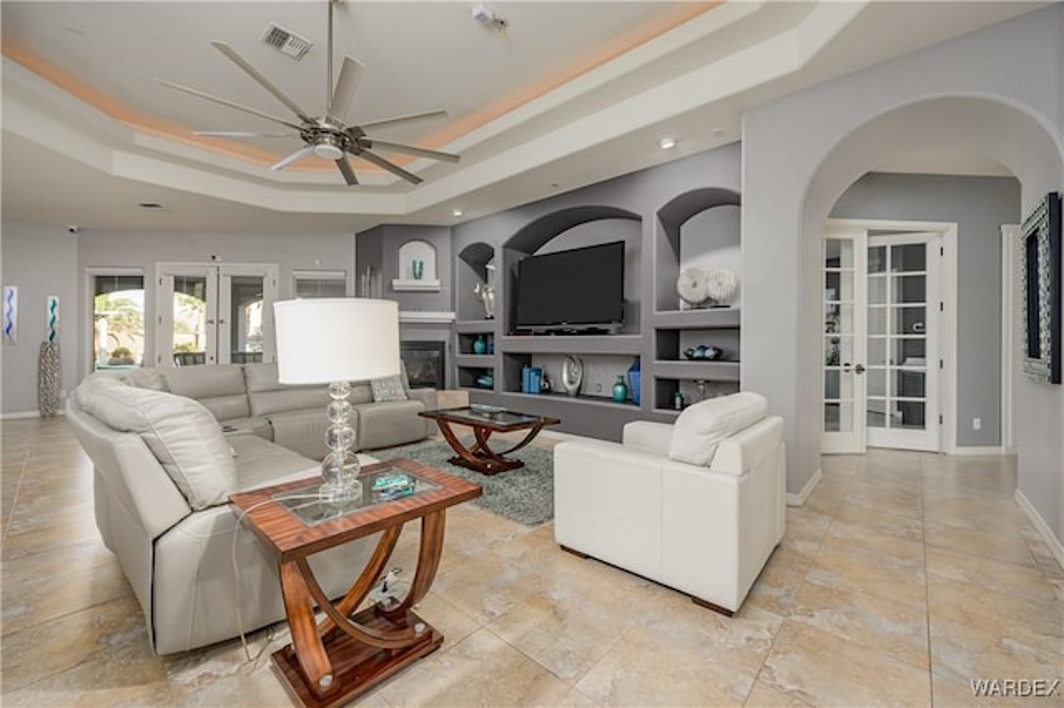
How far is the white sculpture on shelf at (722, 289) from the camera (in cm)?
442.6
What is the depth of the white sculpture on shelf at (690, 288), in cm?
450.6
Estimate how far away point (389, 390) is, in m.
5.029
